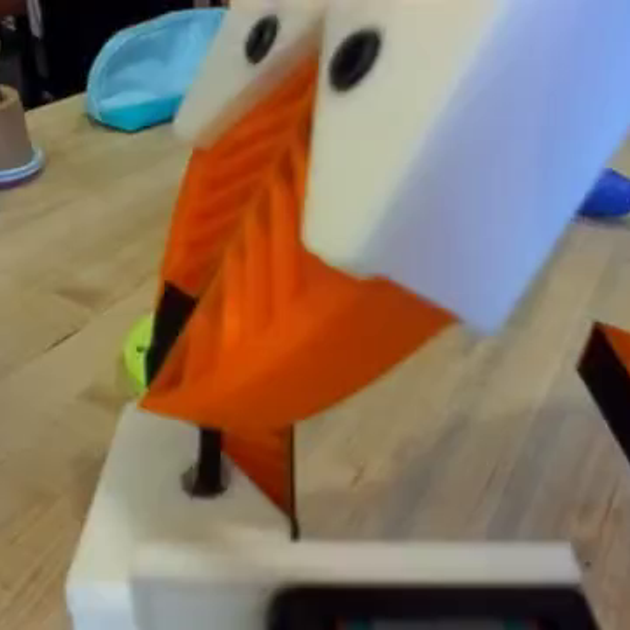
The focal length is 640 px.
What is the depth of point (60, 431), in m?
0.360
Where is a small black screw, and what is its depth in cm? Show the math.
Position in the image: (357, 51)
Opposite edges: (331, 81), (379, 33)
Apparent size = √((379 - 331)² + (81 - 33)²) = 68 px
Actual size ≈ 1.1 cm
Distance = focal length · actual size / apparent size = 640 · 1.1 / 68 = 10.4 cm
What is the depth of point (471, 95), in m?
0.089
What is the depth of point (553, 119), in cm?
9.7
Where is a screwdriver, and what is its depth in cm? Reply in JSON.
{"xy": [615, 198], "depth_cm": 58.7}
